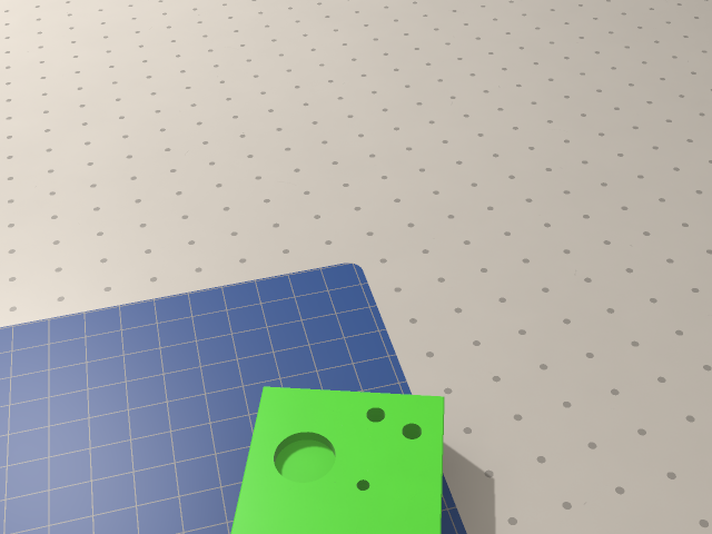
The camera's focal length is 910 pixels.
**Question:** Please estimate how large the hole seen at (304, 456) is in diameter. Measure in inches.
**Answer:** 1

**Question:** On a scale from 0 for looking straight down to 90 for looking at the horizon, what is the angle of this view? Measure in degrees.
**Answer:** 49

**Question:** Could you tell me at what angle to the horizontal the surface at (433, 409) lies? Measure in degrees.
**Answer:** 0

